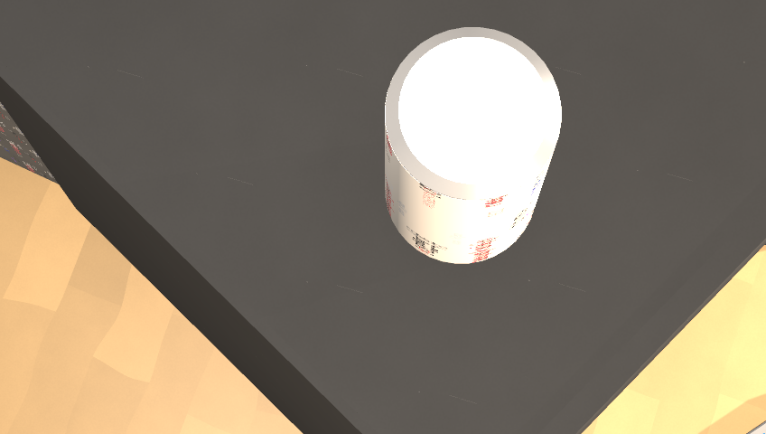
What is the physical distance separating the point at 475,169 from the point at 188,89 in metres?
0.17

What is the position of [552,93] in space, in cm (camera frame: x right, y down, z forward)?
(5.1, -3.7, 74.9)

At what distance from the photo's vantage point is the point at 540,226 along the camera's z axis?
2.875 feet

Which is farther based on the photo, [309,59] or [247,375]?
[247,375]

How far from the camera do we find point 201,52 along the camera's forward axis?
887 mm

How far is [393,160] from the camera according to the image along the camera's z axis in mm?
763

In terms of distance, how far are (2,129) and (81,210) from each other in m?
0.08

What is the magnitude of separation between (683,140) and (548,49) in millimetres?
57

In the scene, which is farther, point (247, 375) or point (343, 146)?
point (247, 375)

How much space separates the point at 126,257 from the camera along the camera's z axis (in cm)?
126.0

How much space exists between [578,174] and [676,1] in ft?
0.24

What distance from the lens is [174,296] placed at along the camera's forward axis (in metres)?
1.17

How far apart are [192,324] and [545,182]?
1.364 feet

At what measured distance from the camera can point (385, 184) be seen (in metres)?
0.85

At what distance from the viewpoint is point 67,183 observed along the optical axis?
1.13m

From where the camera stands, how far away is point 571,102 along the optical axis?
0.88 meters

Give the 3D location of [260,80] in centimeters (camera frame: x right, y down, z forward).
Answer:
(-4.3, -4.8, 88.5)

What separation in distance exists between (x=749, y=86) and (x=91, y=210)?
375 mm

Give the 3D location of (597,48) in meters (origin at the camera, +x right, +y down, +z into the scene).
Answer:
(0.076, -0.060, 0.887)

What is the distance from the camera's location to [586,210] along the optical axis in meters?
0.88

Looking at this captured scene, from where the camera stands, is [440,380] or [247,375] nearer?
[440,380]
